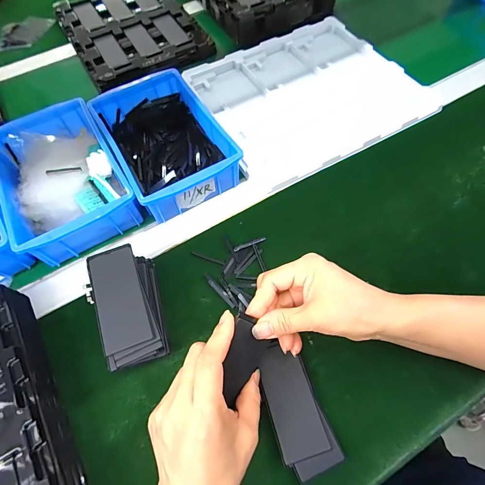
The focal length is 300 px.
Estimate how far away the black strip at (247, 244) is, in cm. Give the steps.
Edges: (233, 250), (266, 238)
Actual size ≈ 4.2 cm
Apparent size = √((266 − 233)² + (250 − 238)²) = 35 px
Depth = focal length × actual size ÷ apparent size = 300 × 4.2 ÷ 35 = 36.0 cm
